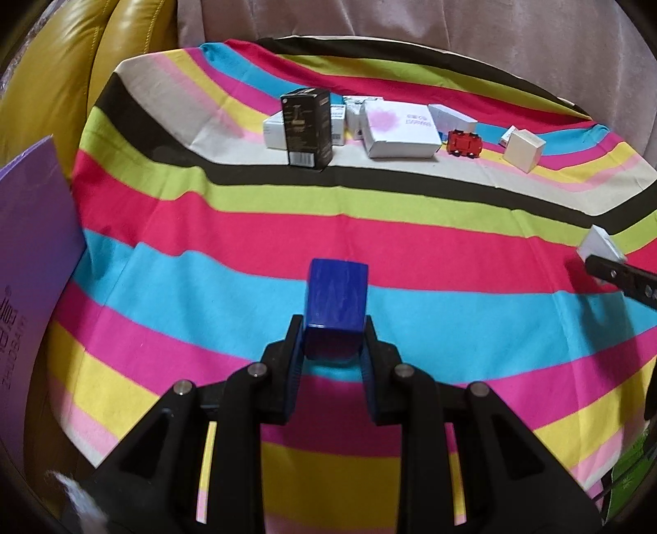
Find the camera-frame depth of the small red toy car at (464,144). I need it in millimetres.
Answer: 292 mm.
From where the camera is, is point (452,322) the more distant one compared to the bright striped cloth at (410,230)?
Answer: No.
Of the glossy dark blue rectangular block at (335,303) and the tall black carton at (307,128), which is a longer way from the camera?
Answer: The tall black carton.
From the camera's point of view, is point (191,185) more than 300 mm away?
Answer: No.
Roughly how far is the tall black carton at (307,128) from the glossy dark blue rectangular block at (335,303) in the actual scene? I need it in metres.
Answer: 0.196 m.
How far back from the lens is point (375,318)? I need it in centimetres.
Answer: 15.1 cm.
